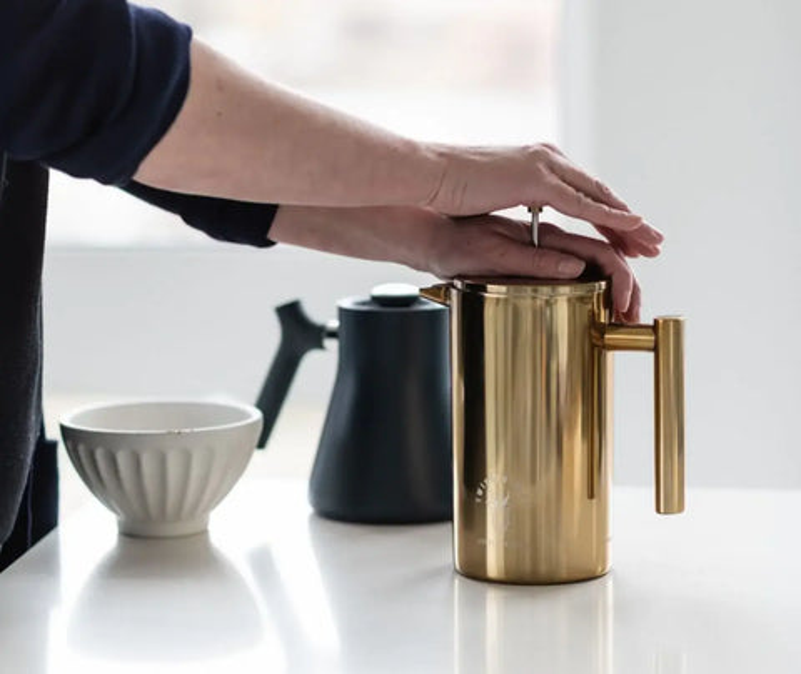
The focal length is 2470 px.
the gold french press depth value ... 1.7m
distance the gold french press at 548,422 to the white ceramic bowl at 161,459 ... 0.3m
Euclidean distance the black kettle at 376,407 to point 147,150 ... 0.4m
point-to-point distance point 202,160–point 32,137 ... 0.1m
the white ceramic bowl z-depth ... 1.8m
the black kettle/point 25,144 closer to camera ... Point 25,144
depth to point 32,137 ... 1.5m
